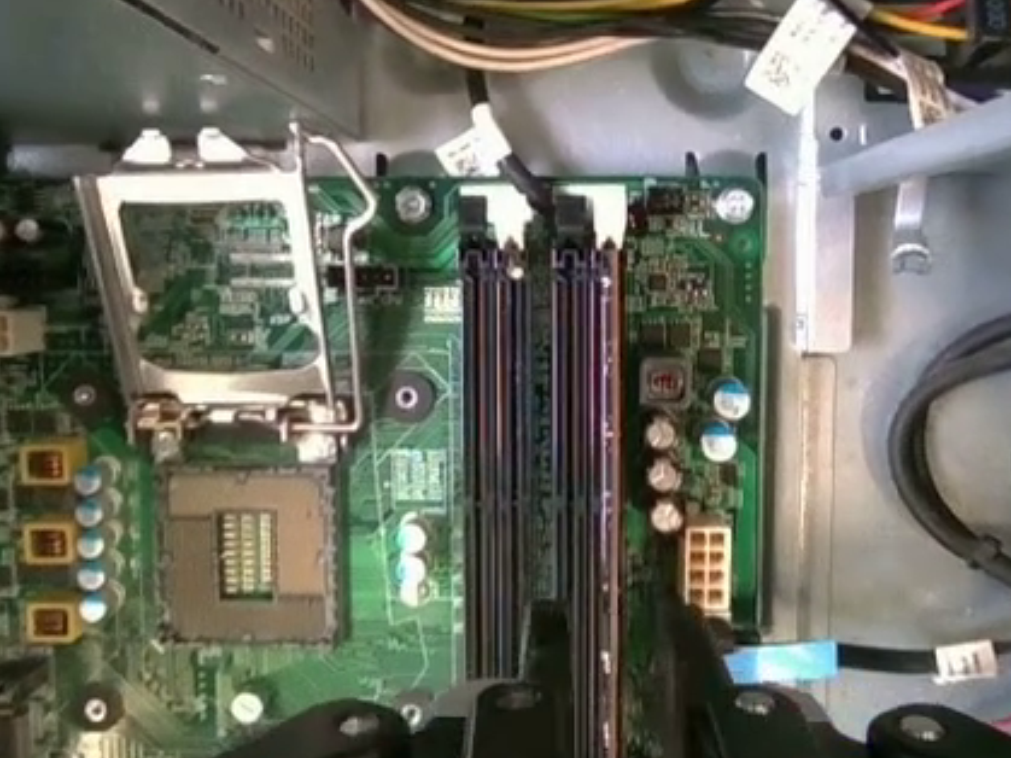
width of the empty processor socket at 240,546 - 4 cm
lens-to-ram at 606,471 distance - 21 cm
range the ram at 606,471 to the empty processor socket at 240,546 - 9 cm
